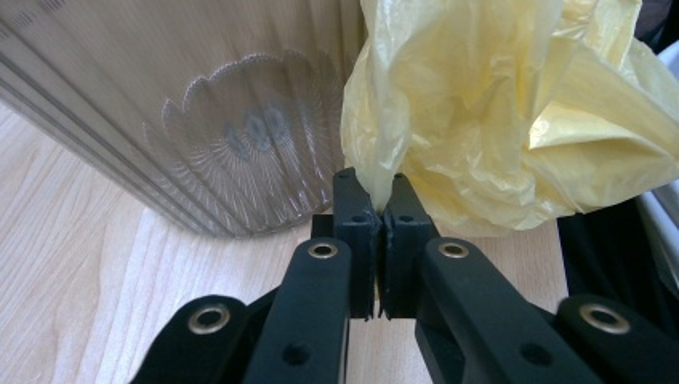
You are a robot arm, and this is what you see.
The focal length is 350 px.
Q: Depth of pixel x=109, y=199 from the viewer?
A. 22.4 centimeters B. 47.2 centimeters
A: A
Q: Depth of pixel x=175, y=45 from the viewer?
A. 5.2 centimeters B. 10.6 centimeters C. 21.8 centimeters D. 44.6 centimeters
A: B
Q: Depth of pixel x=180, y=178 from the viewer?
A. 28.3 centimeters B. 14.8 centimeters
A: B
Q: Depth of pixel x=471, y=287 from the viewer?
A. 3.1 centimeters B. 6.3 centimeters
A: B
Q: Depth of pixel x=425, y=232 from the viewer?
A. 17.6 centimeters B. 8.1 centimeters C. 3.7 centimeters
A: B
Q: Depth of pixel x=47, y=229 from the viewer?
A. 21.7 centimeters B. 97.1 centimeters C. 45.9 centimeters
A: A
